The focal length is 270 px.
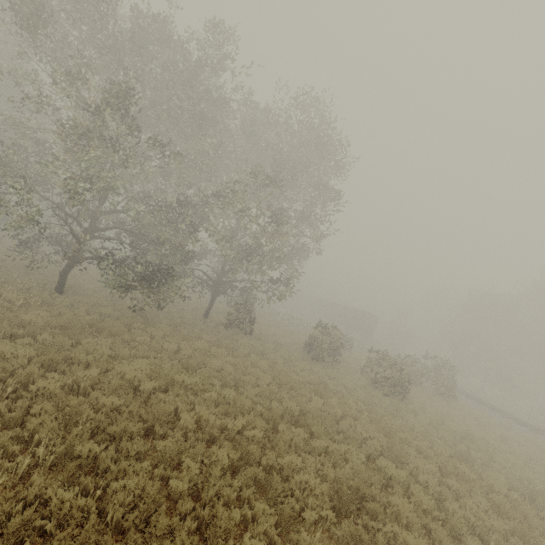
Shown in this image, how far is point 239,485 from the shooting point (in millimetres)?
5910

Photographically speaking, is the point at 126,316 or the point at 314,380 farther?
the point at 314,380

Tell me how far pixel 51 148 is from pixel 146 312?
1070cm

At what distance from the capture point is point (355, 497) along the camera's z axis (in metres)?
6.87

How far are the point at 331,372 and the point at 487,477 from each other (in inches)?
336

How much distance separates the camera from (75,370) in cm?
793

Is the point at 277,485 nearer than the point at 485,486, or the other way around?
the point at 277,485

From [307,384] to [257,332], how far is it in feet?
33.5

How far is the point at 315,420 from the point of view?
400 inches

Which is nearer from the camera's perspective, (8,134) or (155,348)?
(155,348)

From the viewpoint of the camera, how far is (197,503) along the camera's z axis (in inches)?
207

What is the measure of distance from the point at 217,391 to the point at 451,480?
28.3 feet

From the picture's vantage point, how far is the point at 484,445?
14.2m

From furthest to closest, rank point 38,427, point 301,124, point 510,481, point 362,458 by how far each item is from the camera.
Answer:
1. point 301,124
2. point 510,481
3. point 362,458
4. point 38,427

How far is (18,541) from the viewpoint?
380 cm

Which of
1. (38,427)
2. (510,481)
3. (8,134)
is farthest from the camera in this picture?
(8,134)

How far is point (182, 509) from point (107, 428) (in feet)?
7.80

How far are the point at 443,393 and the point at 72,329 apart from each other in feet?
85.6

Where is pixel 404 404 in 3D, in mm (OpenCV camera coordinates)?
(8231, 8231, 16938)

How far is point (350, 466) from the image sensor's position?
8.52 meters

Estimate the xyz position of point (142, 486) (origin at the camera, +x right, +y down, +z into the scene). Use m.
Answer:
(-2.43, 4.01, 5.10)
